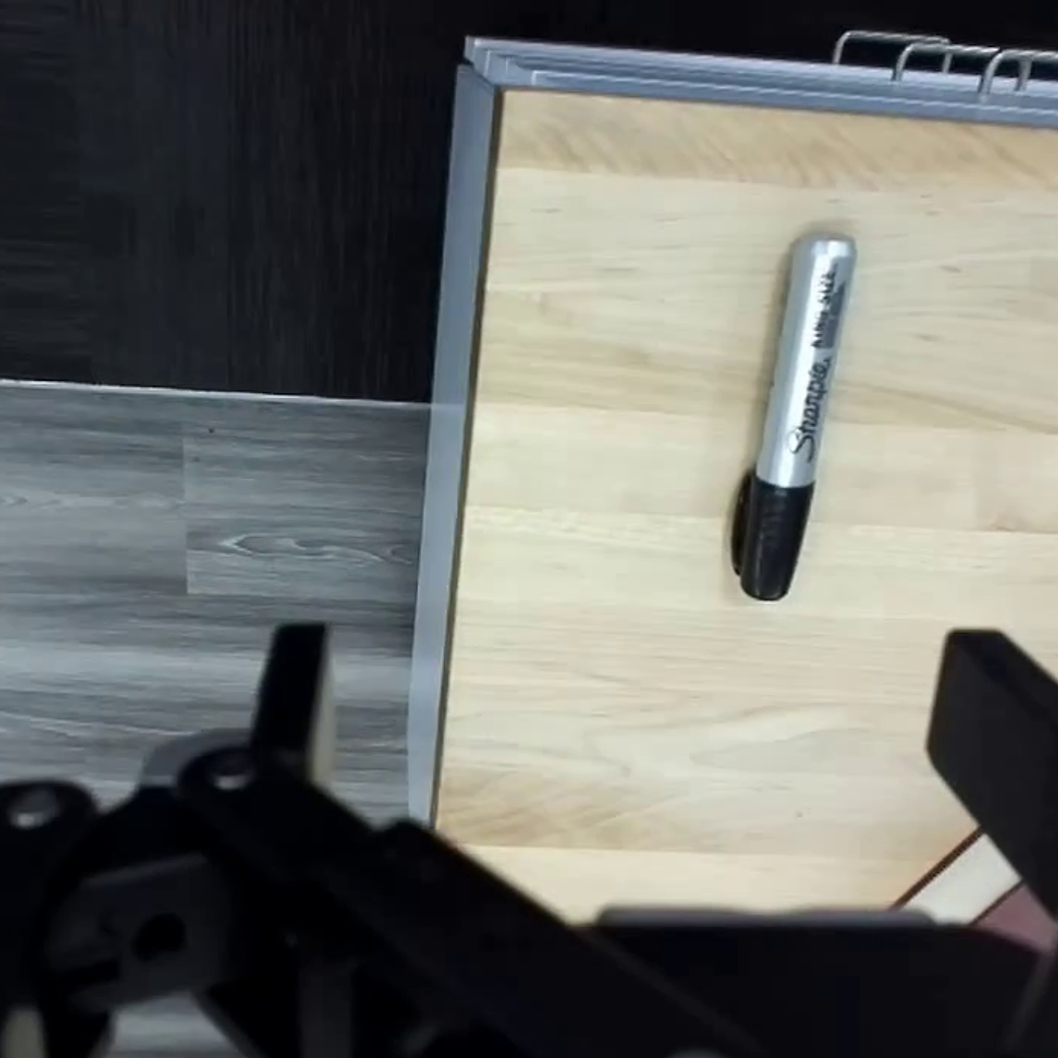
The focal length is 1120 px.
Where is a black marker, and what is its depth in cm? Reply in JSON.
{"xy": [793, 419], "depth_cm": 40.4}
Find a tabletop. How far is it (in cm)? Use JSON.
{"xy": [1048, 502], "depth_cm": 44.4}
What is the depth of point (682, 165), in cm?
38.4
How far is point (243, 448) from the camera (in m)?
1.324
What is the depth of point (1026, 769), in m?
0.137
